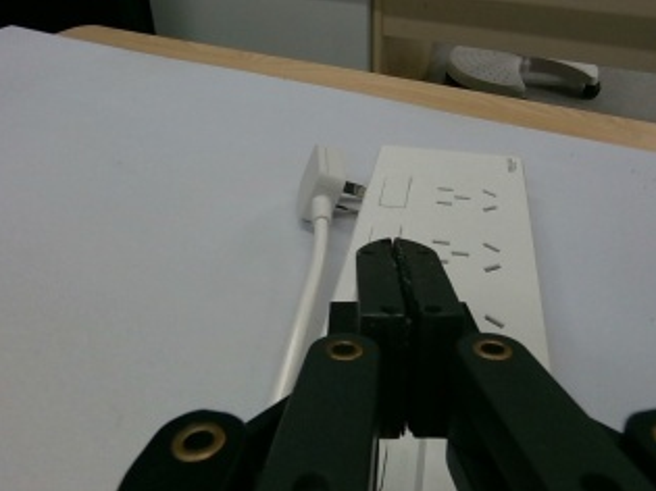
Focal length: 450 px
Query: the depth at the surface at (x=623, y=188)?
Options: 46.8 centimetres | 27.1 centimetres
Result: 27.1 centimetres
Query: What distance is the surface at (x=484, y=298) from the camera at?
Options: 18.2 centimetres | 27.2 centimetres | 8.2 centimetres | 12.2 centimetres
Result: 18.2 centimetres
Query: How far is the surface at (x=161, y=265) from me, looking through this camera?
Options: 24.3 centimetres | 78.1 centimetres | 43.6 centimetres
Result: 24.3 centimetres
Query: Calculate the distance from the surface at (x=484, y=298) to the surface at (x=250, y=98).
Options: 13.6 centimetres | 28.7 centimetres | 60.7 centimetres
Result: 28.7 centimetres
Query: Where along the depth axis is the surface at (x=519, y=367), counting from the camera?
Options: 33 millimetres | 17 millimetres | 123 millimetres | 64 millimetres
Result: 64 millimetres
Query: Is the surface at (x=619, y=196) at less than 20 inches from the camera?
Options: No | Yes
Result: Yes
